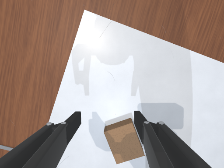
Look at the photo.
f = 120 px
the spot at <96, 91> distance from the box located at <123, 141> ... 98 mm
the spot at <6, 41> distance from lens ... 221 mm
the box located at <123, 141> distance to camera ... 211 mm
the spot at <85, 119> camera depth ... 233 mm
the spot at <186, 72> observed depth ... 212 mm
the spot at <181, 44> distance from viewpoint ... 207 mm
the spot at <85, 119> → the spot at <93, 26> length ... 171 mm
